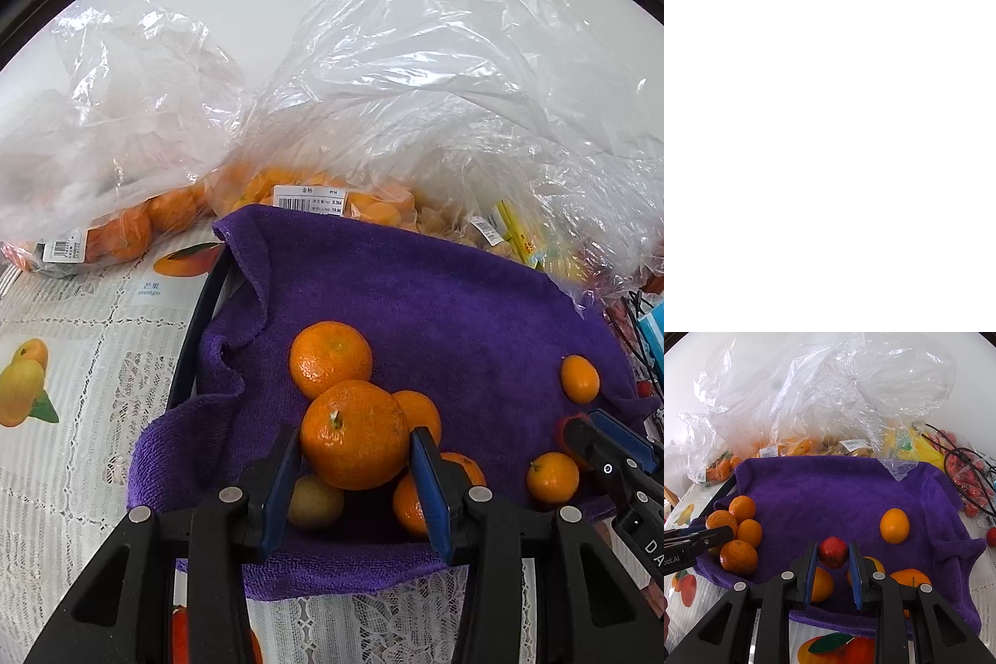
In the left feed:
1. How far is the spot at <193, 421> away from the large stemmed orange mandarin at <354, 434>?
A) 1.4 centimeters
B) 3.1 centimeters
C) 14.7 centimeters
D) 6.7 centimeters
D
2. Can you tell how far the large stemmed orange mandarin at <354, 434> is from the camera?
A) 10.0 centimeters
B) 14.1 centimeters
A
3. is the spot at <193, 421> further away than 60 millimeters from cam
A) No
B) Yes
B
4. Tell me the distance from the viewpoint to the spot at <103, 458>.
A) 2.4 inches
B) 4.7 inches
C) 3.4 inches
B
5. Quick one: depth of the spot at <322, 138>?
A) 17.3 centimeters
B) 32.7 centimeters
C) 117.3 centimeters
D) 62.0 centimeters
A
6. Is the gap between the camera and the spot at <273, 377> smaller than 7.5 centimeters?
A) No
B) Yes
A
